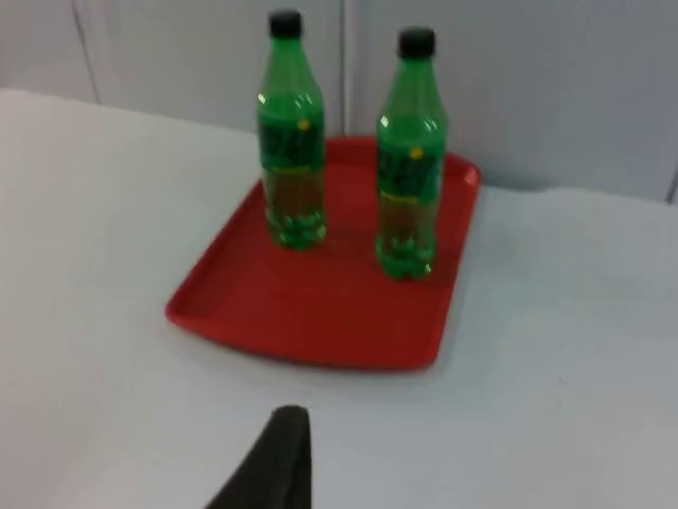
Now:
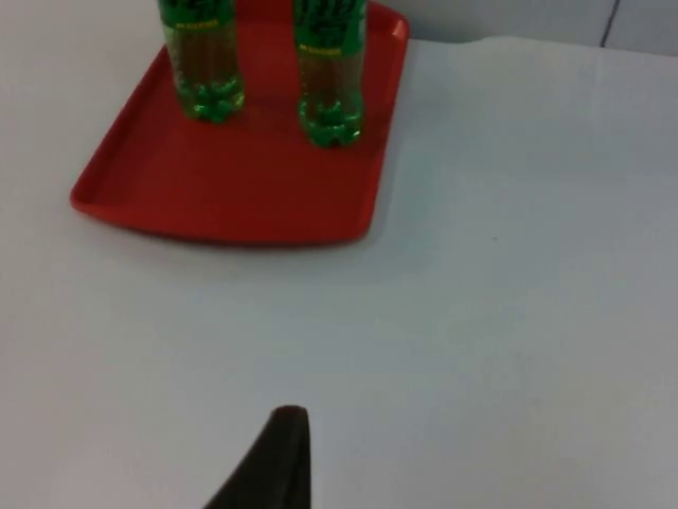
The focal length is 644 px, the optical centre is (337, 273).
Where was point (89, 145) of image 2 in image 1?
[186, 264]
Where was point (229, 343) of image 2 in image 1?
hidden
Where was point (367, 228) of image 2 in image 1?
[433, 359]
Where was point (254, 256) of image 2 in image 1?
[325, 377]
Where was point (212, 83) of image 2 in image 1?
[298, 216]
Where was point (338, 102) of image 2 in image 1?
[412, 241]
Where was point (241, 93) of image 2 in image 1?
[323, 226]
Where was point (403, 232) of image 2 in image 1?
[467, 366]
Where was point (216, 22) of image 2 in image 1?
[308, 168]
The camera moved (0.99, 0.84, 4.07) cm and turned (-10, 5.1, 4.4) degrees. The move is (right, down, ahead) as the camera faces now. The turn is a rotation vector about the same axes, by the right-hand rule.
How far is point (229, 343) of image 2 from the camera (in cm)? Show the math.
Same point in image 1: hidden, so can't triangulate
Depth ≈ 46.3 cm
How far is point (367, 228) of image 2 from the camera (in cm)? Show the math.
Same point in image 1: (433, 359)
Lens distortion: small
Without the rotation = (433, 359) rotated by (10, -5.1, -4.4) degrees = (376, 241)
Disparity in y = 241 - 228 = 13 px
Pixels from centre = 241 - 273 = -32 px
Depth = (focal length × move down - pixels from centre × move ahead) / disparity = (644 × 0.84 - (-32) × 4.07) / 13 = (540.96 - (-130.24)) / 13 = 671.2 / 13 = 51.6 cm
